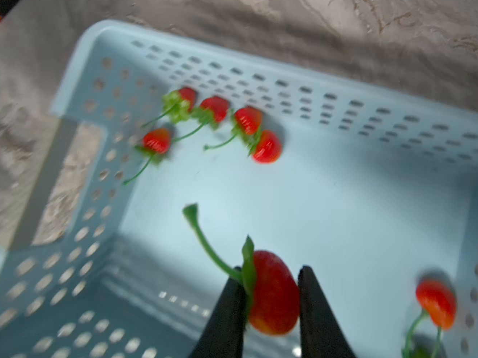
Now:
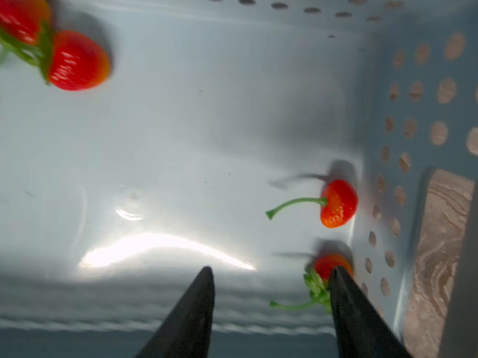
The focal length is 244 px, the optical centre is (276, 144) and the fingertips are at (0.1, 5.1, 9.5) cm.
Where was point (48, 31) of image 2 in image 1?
[260, 130]
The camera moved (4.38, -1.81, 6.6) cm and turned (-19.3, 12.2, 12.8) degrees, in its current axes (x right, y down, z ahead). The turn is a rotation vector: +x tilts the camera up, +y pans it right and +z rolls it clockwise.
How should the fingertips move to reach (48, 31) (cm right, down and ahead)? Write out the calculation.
Match in image 1: (260, 130)
Lens distortion: small
Without the rotation = (260, 130) rotated by (19.3, -12.2, -12.8) degrees = (190, 51)
Shift in x = 190 - 48 = 142 px
Pixels from centre = 190 - 276 = -86 px
Depth = (focal length * move right - pixels from centre * move ahead) / shift = (244 * 4.38 - (-86) * 6.6) / 142 = (1068.72 - (-567.6)) / 142 = 1636.32 / 142 = 11.5 cm
Right of the camera ~ -10.8 cm
Down from the camera ~ -5.0 cm
Offset = (right, down, depth) - fingertips = (-10.8, -5.0, 11.5) - (0.1, 5.1, 9.5) = (-10.9, -10.1, 2.0) cm
Between the fingers? no
